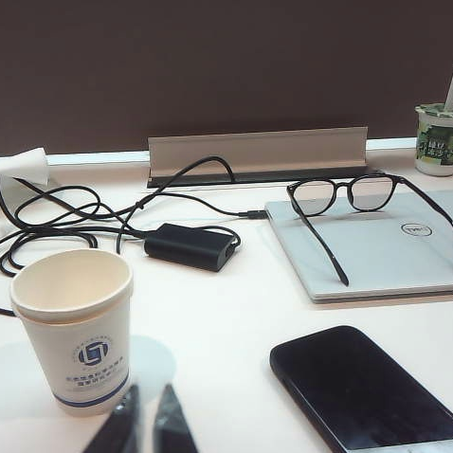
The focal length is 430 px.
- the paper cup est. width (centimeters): 6
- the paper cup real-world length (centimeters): 11
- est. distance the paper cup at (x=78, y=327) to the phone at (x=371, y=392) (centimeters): 20
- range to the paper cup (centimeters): 25
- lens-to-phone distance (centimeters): 29
